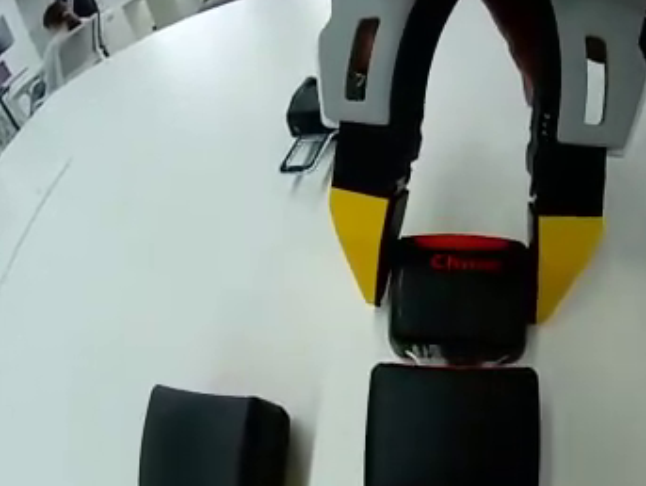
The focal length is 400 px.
Of the spot at column 100, row 362 and the spot at column 249, row 183, the one sitting further away is the spot at column 249, row 183.
The segment joining the spot at column 307, row 306 and the spot at column 249, row 183 has a length of 9.6 cm.
The distance of the spot at column 104, row 415 from the spot at column 562, row 121 is about 22.5 cm.
